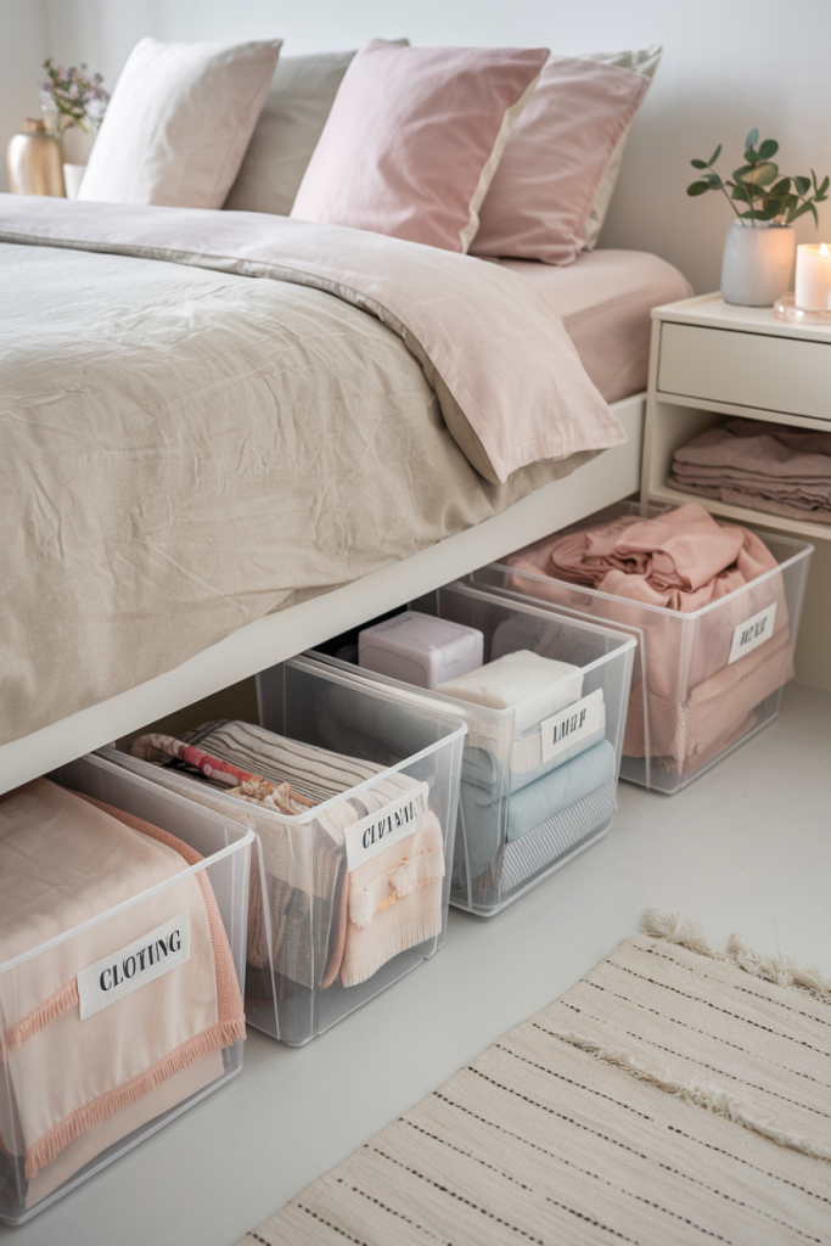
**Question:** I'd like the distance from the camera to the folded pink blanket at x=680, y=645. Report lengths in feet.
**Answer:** 9.2 ft or so.

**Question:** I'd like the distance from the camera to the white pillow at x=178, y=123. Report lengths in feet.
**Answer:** 11.5 ft or so.

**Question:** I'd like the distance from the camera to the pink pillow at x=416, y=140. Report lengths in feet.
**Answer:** 10.2 ft or so.

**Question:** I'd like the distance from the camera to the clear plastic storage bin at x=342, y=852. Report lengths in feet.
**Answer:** 7.6 ft or so.

